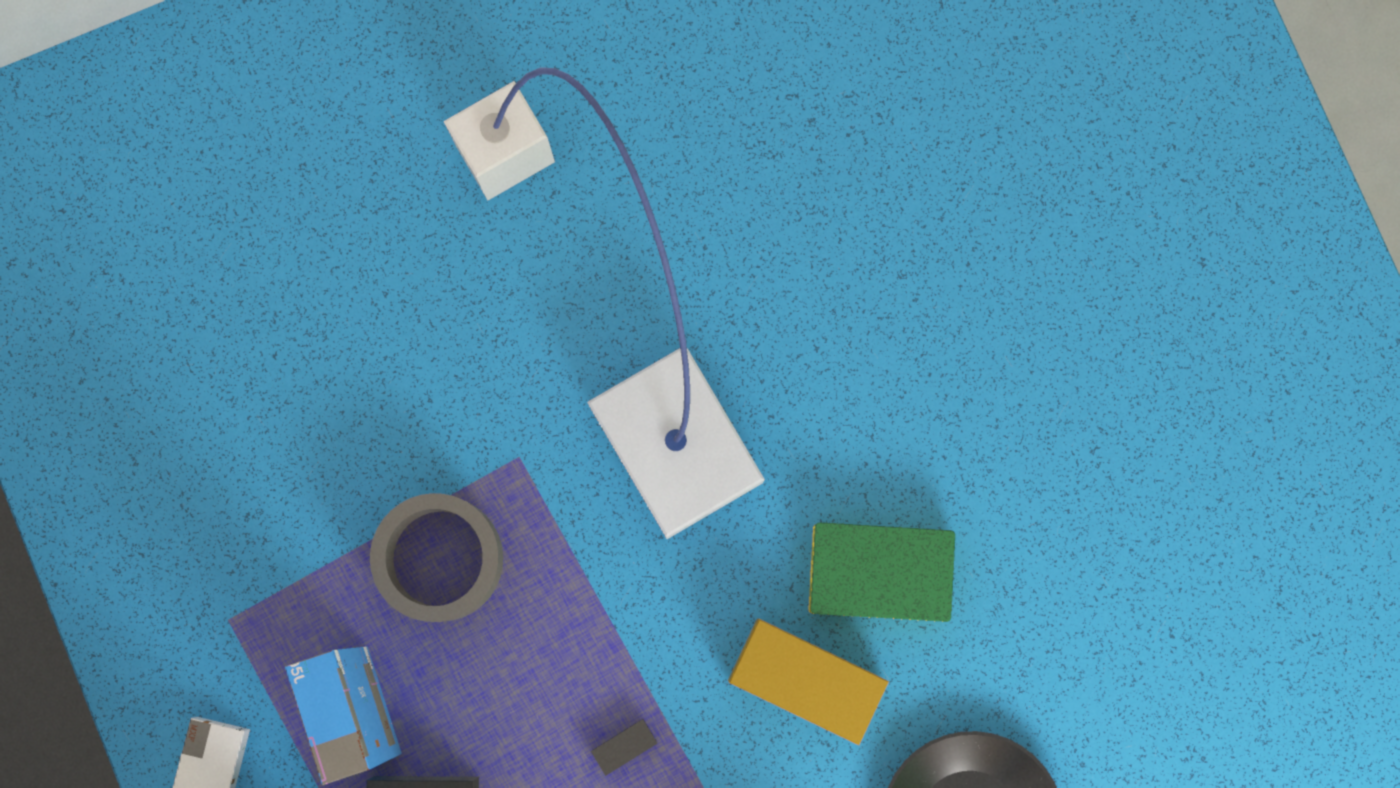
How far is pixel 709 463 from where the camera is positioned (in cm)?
173.4

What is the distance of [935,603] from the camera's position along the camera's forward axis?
1.743 m

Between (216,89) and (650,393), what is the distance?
442 mm

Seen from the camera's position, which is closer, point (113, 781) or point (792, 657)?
point (792, 657)

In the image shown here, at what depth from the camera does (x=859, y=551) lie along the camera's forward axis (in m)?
1.747

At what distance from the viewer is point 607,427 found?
68.37 inches

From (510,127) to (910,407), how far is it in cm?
39.2

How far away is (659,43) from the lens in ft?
5.970

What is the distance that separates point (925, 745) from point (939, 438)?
245 millimetres

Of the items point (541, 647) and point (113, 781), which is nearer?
point (541, 647)

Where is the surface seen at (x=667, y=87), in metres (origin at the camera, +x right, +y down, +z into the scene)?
(-0.027, -0.251, 1.816)

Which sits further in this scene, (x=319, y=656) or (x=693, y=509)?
(x=693, y=509)

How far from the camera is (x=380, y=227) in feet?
5.918

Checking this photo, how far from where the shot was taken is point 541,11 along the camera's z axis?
1.822 m

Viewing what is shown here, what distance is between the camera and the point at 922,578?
1745 mm

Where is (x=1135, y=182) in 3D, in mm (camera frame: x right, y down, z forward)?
(356, -173, 1810)

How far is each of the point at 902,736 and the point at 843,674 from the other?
0.091 m
